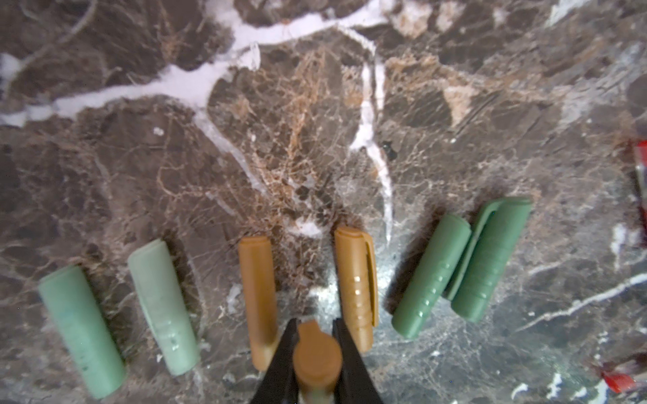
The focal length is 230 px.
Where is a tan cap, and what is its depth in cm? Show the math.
Position in the image: (259, 299)
Edge pixels: (245, 305), (276, 301)
Span in the image = √((276 − 245)² + (305 − 301)²) = 31 px
Actual span ≈ 1.2 cm
Depth = focal length × actual span / span in the image = 230 × 1.2 / 31 = 8.9 cm
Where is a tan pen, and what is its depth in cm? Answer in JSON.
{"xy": [353, 241], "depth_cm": 9.2}
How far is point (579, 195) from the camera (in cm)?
10.9
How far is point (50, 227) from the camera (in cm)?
9.1
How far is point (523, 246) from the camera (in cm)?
11.4
